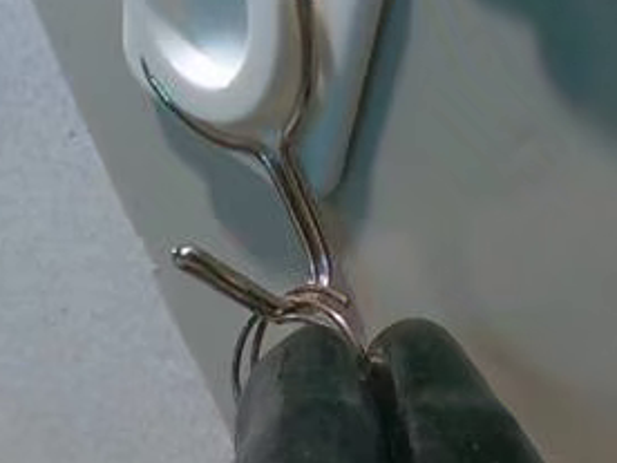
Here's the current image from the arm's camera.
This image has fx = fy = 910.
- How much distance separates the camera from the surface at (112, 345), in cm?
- Estimated at 17.8 cm.
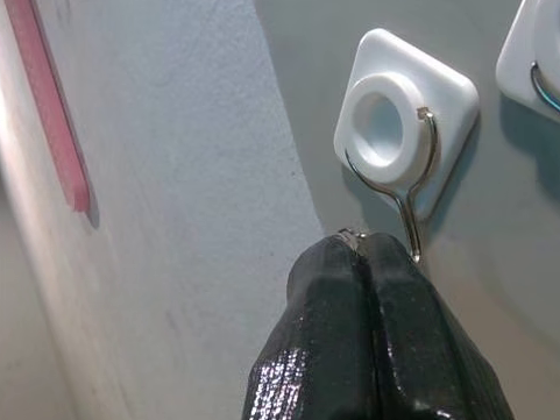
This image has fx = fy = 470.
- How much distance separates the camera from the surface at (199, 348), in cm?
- Estimated at 32.9 cm.
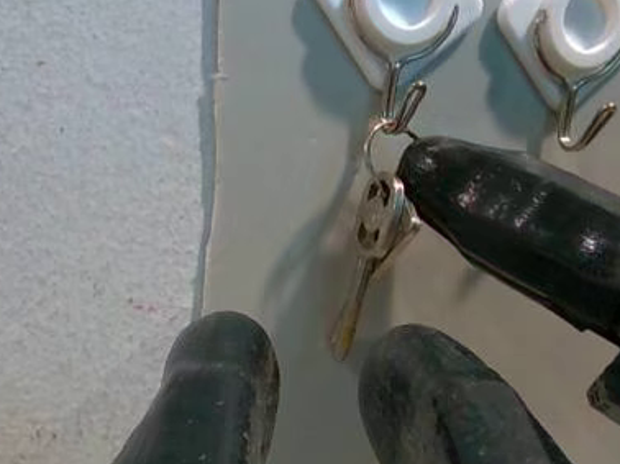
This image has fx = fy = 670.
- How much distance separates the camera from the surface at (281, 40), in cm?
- Estimated at 18.7 cm.
